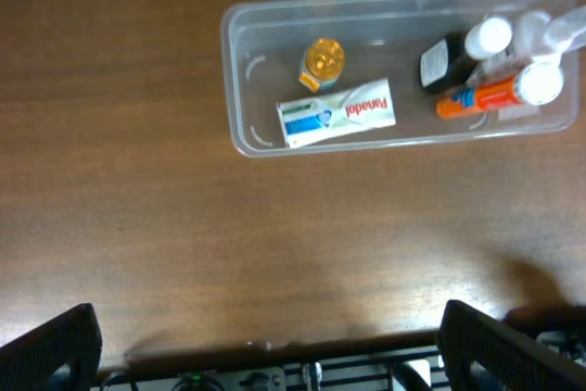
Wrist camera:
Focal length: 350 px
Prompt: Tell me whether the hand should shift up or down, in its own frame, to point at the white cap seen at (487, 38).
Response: up

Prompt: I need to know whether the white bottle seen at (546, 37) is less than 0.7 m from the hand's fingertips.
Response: yes

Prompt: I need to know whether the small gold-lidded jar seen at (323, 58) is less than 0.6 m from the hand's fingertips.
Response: yes

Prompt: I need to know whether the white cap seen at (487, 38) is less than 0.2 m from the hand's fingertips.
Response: no

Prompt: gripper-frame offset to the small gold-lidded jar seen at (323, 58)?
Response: 0.050 m right; 0.042 m up; 0.303 m forward

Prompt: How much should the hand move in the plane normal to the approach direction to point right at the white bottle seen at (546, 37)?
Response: 0.234 m right; 0.063 m up

